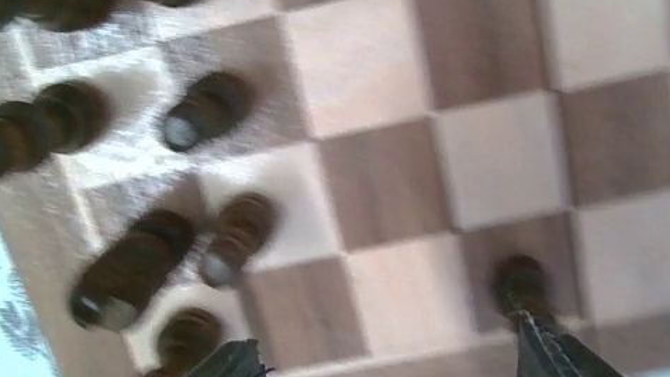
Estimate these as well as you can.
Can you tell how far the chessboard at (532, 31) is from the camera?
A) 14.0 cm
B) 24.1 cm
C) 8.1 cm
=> A
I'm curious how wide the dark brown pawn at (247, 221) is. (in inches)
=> 0.4 in
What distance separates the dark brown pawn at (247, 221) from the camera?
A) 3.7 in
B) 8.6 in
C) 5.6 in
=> C
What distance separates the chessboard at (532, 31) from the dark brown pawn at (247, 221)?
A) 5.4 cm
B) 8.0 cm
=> B
